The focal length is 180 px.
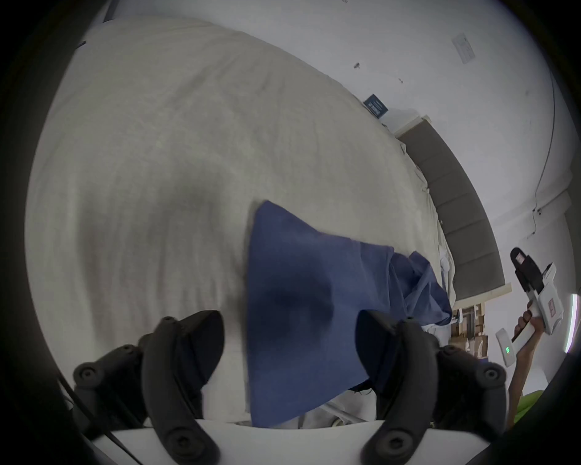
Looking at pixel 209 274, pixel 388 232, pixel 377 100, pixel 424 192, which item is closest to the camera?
pixel 209 274

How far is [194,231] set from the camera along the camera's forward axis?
0.358 ft

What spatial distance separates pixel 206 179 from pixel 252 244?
0.212 feet

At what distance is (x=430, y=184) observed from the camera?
75.1 cm

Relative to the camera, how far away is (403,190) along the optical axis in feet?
1.566

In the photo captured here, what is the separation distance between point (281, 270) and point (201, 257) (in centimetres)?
6.2

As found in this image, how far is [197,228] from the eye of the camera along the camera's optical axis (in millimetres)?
111

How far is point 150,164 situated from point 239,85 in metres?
0.195

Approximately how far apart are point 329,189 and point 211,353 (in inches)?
8.56

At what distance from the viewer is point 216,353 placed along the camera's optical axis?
8.0cm

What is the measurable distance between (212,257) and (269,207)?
0.067m

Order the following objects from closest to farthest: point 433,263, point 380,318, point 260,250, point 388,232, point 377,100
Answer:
1. point 380,318
2. point 260,250
3. point 388,232
4. point 433,263
5. point 377,100

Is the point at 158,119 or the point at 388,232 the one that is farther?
the point at 388,232

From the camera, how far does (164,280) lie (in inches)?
3.42

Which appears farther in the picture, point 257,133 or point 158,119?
point 257,133

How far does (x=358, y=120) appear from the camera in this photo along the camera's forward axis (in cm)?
48.5

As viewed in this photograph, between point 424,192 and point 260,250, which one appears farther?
point 424,192

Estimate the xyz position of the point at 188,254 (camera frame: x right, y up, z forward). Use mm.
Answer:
(-67, -15, 101)

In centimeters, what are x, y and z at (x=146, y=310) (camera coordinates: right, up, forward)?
(-8.6, -4.6, 7.3)

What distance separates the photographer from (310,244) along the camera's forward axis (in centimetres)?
16.0

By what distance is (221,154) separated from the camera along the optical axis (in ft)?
0.468

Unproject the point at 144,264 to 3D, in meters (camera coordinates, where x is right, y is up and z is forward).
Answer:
(-0.090, -0.020, 0.082)

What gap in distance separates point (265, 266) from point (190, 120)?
6.27 inches
